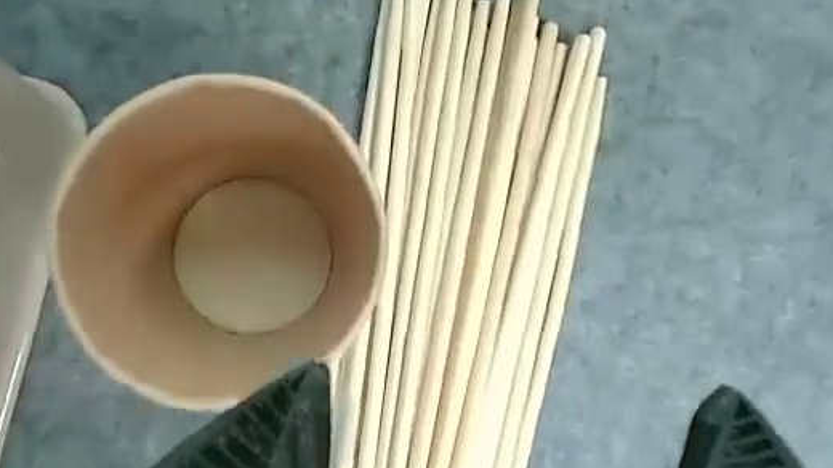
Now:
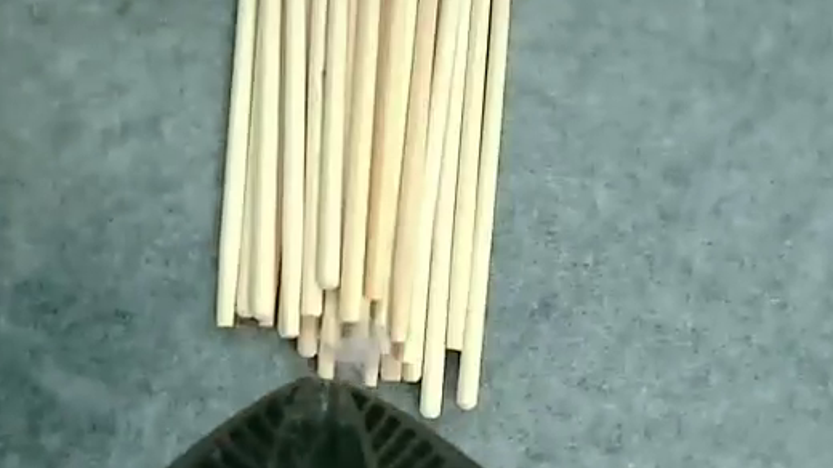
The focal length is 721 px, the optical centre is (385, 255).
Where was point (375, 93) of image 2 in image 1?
[444, 361]
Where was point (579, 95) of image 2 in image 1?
[615, 354]
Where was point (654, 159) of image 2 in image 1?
[669, 417]
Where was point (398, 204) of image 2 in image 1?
[451, 457]
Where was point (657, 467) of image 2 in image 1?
out of view
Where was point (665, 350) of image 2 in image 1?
out of view
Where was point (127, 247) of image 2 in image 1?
hidden
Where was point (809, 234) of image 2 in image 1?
out of view
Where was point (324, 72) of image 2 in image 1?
[404, 338]
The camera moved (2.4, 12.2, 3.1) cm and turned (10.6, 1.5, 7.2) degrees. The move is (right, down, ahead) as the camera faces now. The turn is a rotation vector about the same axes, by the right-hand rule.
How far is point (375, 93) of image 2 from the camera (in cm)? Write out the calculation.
Same point in image 1: (444, 361)
Lens distortion: small
Without the rotation = (444, 361) rotated by (-10.6, -1.5, -7.2) degrees = (449, 494)
Shift in y = 494 - 93 = 401 px
Pixels from centre = 494 - 255 = 239 px
Depth = (focal length * move down - pixels from centre * move ahead) / shift = (721 * 12.2 - 239 * 3.1) / 401 = (8796.2 - 740.9) / 401 = 8055.3 / 401 = 20.1 cm
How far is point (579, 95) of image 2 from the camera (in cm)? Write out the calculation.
Same point in image 1: (615, 354)
Lens distortion: small
Without the rotation = (615, 354) rotated by (-10.6, -1.5, -7.2) degrees = (623, 463)
Shift in y = 463 - 95 = 368 px
Pixels from centre = 463 - 255 = 208 px
Depth = (focal length * move down - pixels from centre * move ahead) / shift = (721 * 12.2 - 208 * 3.1) / 368 = (8796.2 - 644.8) / 368 = 8151.4 / 368 = 22.2 cm
